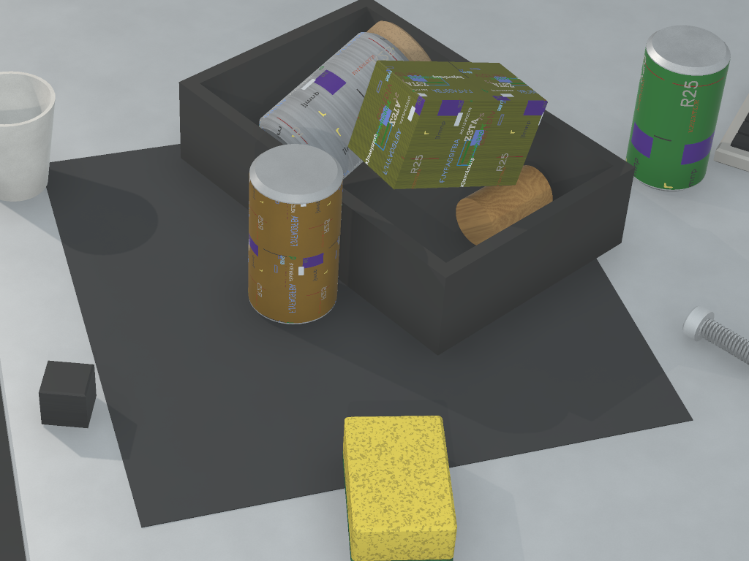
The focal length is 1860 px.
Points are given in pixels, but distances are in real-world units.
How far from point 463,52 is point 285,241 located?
0.402m

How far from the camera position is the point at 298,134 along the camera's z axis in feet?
4.573

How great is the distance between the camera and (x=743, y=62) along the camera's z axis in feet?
5.409

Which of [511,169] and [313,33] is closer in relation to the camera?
[511,169]

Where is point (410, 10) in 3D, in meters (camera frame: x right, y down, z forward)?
(0.033, -0.245, 1.684)

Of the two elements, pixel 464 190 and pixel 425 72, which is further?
pixel 464 190

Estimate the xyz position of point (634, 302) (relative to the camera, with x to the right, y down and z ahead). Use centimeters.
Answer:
(19.6, 1.6, 140.0)

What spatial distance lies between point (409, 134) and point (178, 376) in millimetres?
239

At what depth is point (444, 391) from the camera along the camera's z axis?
1316mm

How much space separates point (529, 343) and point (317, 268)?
16.7 centimetres

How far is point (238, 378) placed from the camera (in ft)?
4.315

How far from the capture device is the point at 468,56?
163.4cm

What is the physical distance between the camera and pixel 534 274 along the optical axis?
137.9 centimetres

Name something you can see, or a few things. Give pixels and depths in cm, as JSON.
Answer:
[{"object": "block", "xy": [67, 394], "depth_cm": 125.1}]

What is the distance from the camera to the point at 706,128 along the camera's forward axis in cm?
146.5

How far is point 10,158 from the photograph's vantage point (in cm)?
141.5

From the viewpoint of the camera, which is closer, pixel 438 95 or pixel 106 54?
pixel 438 95

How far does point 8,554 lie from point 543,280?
104.3 cm
